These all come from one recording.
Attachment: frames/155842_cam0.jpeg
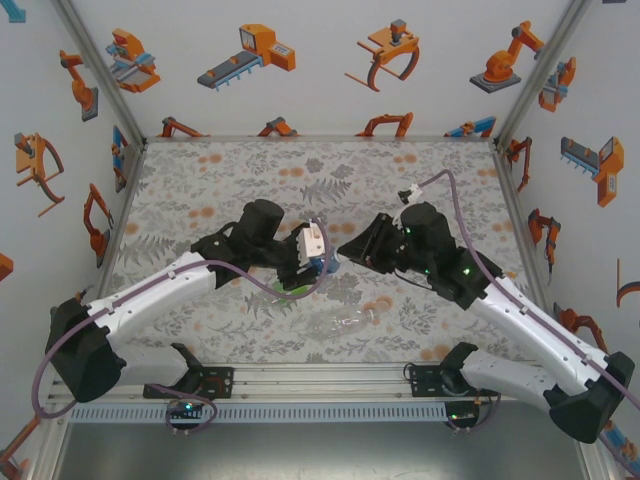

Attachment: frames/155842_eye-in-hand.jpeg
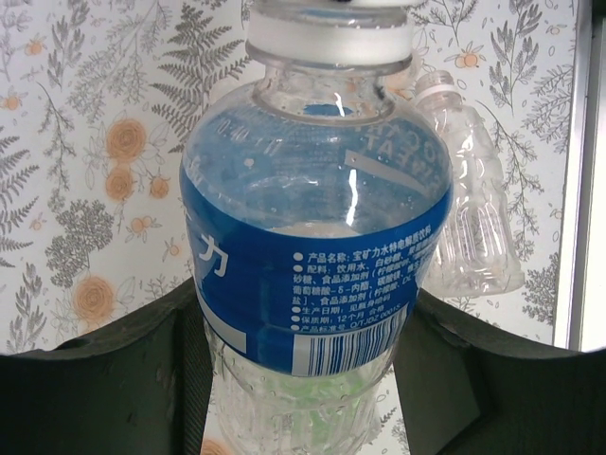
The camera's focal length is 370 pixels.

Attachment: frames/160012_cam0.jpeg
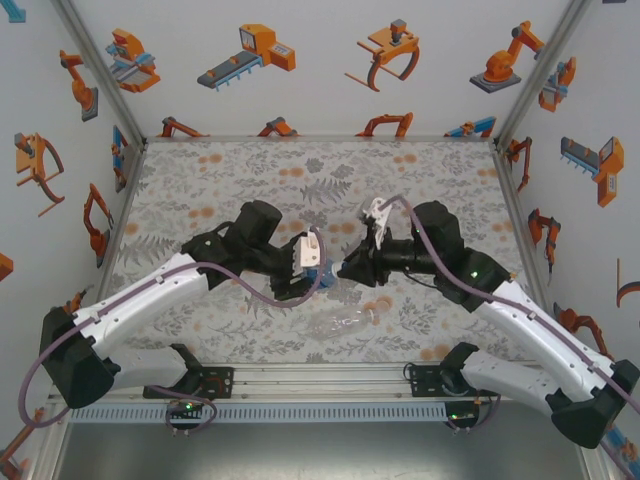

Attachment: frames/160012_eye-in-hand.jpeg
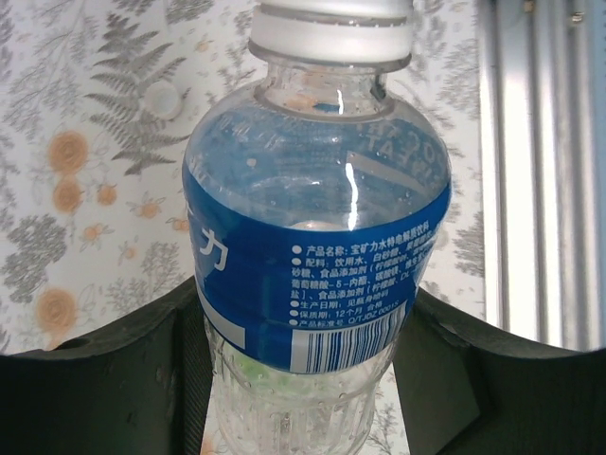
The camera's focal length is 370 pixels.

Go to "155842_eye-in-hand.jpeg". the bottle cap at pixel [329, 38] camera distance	63 mm.
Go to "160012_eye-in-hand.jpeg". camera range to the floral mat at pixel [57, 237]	341 mm.
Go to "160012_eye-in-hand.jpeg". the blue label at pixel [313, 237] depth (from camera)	65 mm.
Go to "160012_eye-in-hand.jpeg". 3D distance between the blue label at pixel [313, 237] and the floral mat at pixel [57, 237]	357 mm.
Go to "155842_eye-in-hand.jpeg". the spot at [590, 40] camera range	288 mm.
